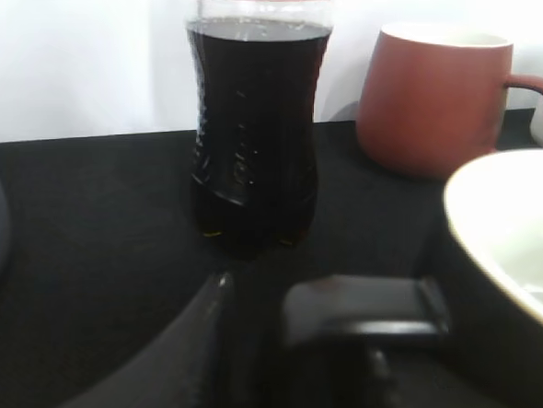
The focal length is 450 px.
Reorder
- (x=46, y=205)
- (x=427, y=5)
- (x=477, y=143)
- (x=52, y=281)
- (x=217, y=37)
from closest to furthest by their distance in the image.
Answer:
(x=217, y=37) < (x=52, y=281) < (x=46, y=205) < (x=477, y=143) < (x=427, y=5)

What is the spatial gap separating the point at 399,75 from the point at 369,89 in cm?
2.8

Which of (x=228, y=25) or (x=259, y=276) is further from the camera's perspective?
(x=259, y=276)

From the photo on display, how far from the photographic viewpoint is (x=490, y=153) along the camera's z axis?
0.28 metres

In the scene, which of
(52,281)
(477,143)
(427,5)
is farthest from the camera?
(427,5)

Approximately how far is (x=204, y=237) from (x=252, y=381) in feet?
0.28

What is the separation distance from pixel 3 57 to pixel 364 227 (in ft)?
0.77

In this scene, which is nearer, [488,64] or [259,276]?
[259,276]

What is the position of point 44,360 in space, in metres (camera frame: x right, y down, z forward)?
(-0.075, 0.052, 0.154)

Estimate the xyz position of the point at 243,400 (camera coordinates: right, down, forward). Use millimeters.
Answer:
(-9, 61, 144)

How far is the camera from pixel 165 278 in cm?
19.1

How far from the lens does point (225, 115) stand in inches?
6.96

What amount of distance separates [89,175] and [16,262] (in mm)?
80

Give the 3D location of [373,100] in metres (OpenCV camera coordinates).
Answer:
(0.065, -0.066, 0.287)

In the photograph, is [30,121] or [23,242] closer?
[23,242]

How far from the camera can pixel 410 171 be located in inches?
11.15

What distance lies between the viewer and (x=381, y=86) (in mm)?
279

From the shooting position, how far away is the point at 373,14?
0.33 m

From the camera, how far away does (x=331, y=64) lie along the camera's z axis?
34.2 centimetres

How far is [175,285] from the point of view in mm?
188

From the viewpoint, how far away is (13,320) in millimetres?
168

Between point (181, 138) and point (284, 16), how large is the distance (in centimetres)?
17.4

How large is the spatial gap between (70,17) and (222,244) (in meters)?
0.17
